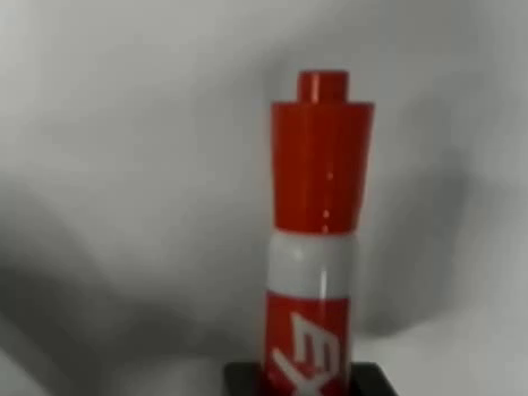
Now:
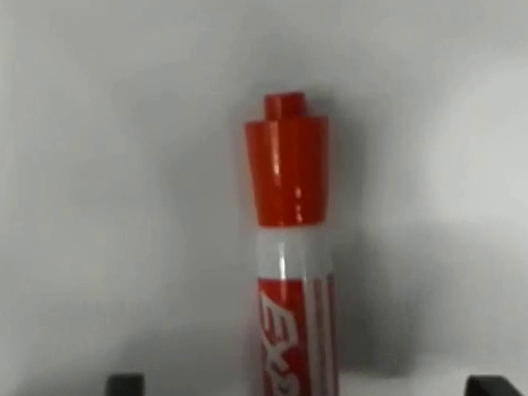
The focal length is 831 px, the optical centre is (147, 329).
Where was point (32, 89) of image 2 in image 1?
out of view
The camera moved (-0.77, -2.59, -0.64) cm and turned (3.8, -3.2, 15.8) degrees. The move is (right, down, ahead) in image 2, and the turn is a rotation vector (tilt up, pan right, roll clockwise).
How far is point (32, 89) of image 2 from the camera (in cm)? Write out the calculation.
Same point in image 1: out of view, so can't triangulate
Estimated depth ≈ 18.3 cm
